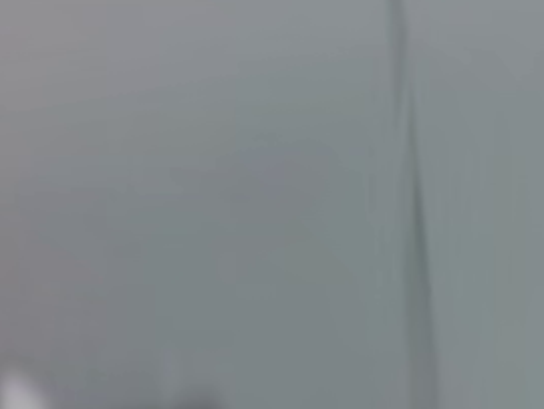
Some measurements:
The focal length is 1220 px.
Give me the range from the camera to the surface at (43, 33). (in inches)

Approximately 33.7 in.

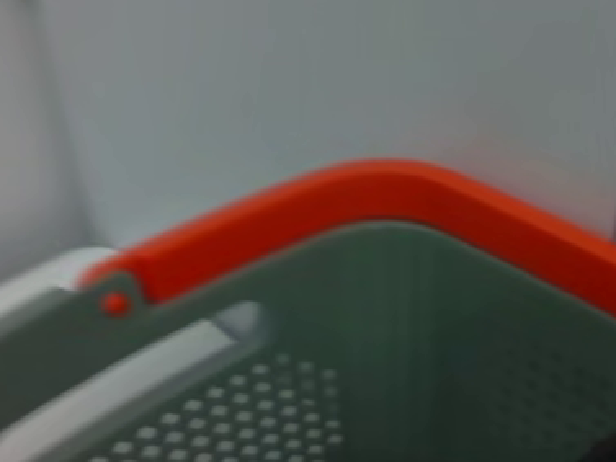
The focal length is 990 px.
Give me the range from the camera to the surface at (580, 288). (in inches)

Approximately 13.6 in.

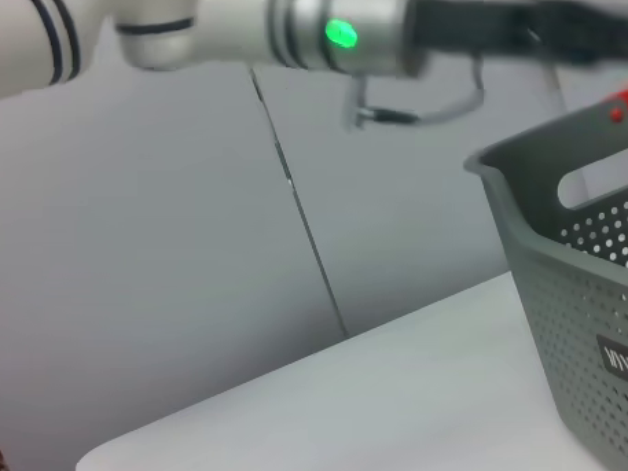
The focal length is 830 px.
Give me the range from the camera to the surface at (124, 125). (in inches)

Approximately 34.0 in.

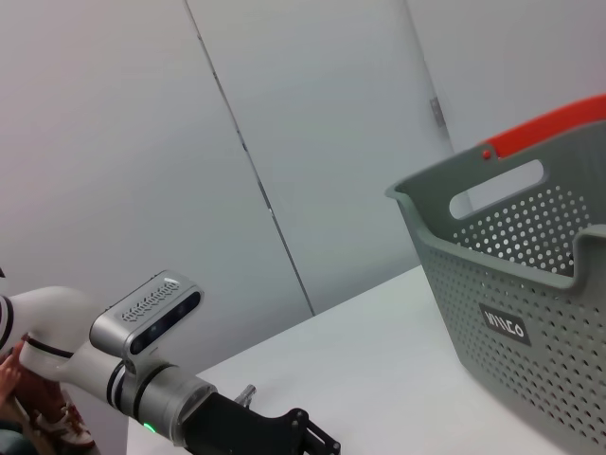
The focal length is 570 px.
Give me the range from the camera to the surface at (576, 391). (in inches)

Approximately 14.6 in.

